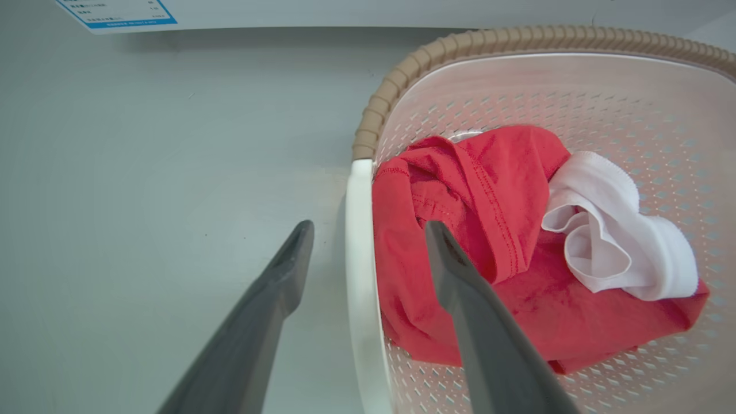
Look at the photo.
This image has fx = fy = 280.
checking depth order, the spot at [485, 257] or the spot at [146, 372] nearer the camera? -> The spot at [485, 257]
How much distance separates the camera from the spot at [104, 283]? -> Roughly 216 millimetres
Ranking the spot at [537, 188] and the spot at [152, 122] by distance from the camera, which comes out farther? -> The spot at [152, 122]
